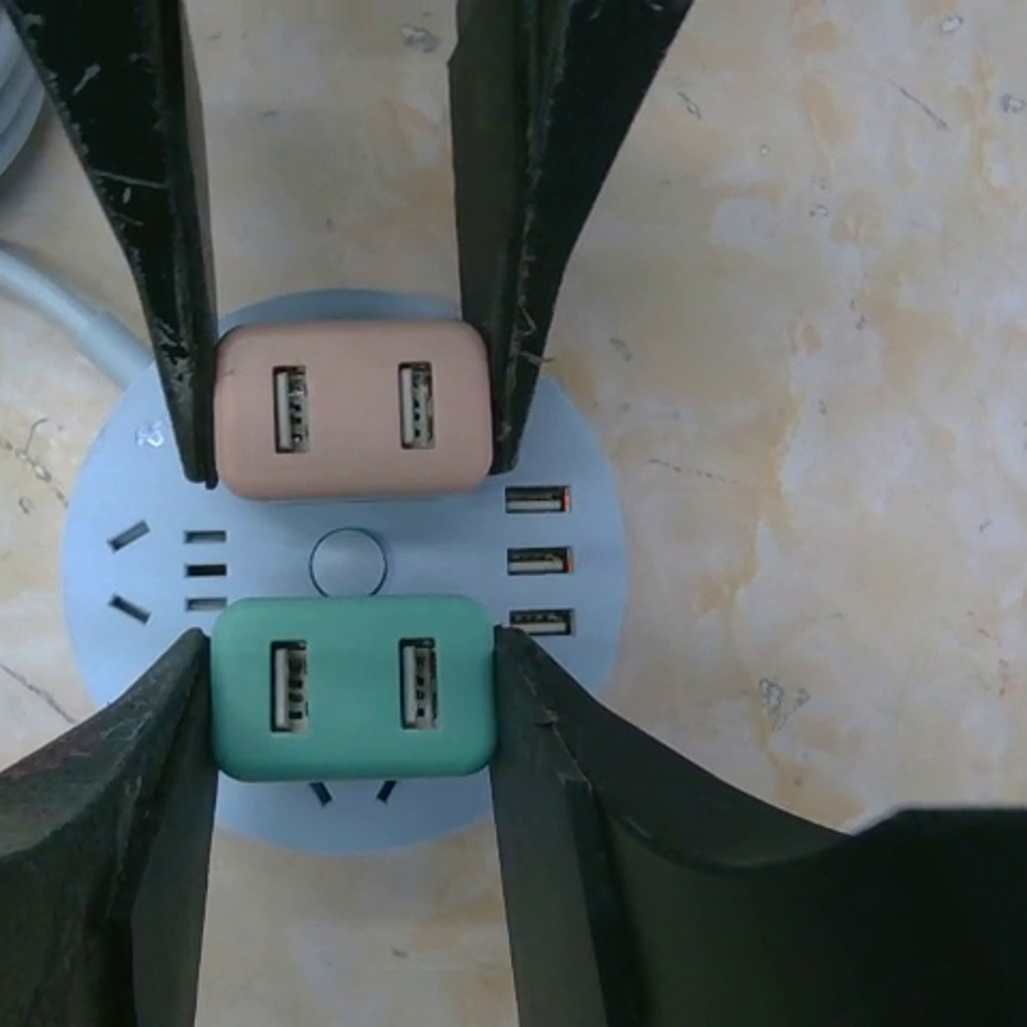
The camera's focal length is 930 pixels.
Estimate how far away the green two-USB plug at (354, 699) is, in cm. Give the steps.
True size ≈ 2.4 cm
Opposite edges: (354, 598), (354, 777)
Size in the image = 777 − 598 = 179 px
Distance = focal length × true size ÷ size in the image = 930 × 2.4 ÷ 179 = 12.5 cm
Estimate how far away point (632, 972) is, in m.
0.069
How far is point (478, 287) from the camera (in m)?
0.138
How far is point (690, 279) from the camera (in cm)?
21.4
